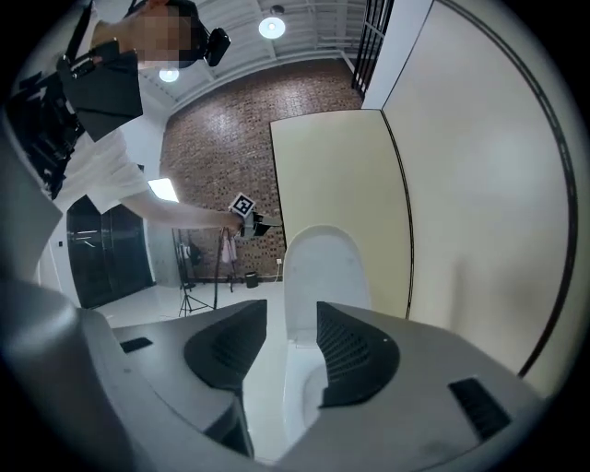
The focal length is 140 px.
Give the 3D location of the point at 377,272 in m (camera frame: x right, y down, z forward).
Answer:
(0.583, 0.262, 0.827)

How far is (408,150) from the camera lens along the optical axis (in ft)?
2.044

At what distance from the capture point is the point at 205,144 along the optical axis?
2.632m

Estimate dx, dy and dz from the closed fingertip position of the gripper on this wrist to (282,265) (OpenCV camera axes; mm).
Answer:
(-134, 535, 2359)

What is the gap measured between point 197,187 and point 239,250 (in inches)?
67.81

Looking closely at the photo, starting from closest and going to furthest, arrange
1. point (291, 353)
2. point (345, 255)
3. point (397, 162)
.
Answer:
point (291, 353)
point (345, 255)
point (397, 162)

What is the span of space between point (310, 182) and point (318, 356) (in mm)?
903

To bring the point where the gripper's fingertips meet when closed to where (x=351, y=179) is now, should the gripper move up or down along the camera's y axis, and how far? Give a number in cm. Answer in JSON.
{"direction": "up", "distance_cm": 39.9}

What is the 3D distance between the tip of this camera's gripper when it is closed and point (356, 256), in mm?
540

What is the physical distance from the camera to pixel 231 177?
100.07 inches

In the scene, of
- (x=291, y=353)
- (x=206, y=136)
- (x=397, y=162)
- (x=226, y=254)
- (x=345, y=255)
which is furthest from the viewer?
(x=206, y=136)

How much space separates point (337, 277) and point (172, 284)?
3697 mm

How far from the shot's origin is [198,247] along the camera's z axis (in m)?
2.744

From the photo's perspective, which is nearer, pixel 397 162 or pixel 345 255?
pixel 345 255

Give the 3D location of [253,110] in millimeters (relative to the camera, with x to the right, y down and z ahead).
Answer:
(-797, -2706, 2416)

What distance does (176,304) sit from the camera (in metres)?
1.752

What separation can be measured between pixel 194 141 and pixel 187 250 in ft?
8.683

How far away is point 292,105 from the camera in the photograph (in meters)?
2.273

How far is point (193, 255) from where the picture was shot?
2.526 metres

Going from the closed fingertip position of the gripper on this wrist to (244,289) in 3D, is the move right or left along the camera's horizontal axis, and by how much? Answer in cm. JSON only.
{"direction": "left", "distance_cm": 78.5}

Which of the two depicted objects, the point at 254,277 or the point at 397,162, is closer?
the point at 397,162

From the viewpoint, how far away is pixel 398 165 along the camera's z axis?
0.749 m

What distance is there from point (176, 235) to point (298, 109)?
371.2 cm

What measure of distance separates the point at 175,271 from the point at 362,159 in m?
3.766

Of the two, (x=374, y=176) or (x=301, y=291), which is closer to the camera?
(x=301, y=291)

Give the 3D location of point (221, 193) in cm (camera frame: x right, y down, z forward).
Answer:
(-138.2, -81.1, 259.1)

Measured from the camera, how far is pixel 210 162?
2617mm
